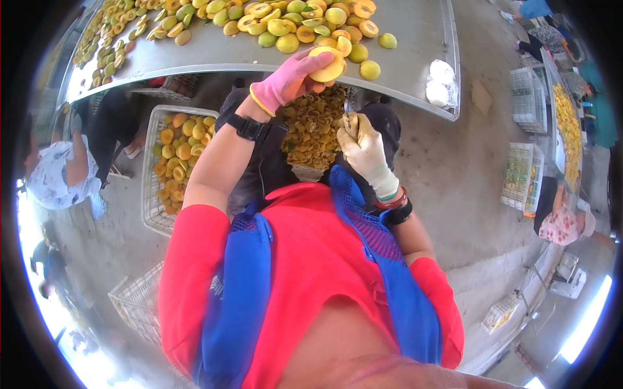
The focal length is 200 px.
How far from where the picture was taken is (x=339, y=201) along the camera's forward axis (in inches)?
15.92

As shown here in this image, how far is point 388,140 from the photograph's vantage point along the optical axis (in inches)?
18.17

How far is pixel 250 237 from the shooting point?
0.224m

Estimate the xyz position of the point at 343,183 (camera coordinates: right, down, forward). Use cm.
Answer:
(5.2, -2.1, 43.9)

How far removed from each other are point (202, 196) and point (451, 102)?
676 mm

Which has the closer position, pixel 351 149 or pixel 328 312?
pixel 328 312

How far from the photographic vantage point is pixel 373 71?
1.515 ft

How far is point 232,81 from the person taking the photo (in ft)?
2.654

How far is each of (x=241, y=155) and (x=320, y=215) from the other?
168 millimetres

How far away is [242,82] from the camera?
823 mm

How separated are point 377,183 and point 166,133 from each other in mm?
822

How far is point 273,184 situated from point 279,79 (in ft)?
0.850

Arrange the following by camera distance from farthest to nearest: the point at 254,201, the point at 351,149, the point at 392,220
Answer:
the point at 254,201
the point at 392,220
the point at 351,149

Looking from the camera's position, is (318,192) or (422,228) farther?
(318,192)

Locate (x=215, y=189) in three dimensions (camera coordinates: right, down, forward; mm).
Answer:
(-176, -6, 301)

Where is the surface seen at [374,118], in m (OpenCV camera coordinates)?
(0.135, -0.186, 0.456)

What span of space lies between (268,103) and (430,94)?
1.636 feet

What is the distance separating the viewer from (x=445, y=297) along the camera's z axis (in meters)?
0.195

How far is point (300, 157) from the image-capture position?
81.1 centimetres

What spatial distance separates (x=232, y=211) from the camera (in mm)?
509

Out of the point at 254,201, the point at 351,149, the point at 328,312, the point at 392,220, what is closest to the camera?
the point at 328,312

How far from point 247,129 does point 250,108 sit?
38 millimetres
